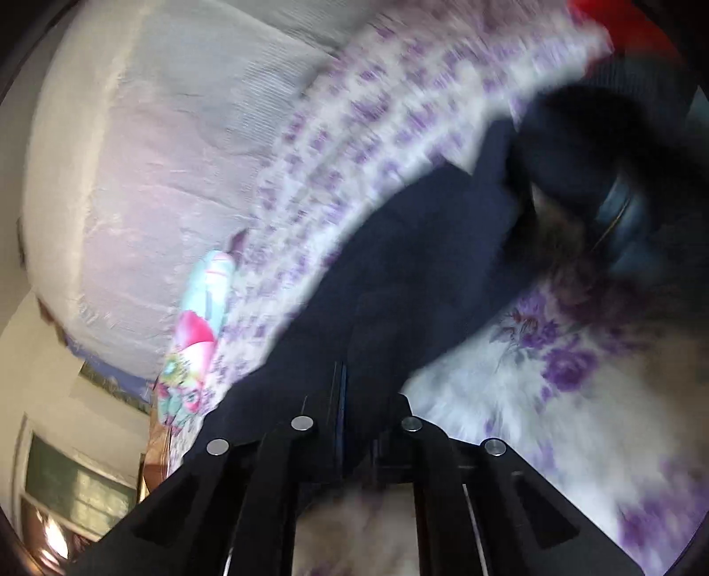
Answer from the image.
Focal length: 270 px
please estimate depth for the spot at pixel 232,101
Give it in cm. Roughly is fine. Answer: 42 centimetres.
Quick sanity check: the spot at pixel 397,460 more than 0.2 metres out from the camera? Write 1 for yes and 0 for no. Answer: 0
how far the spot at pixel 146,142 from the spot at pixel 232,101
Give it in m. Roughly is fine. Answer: 0.28 metres.
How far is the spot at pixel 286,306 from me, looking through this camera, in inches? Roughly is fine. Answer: 13 inches.
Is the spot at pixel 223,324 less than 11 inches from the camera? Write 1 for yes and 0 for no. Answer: 0
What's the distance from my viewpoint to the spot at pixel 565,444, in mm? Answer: 61 millimetres.
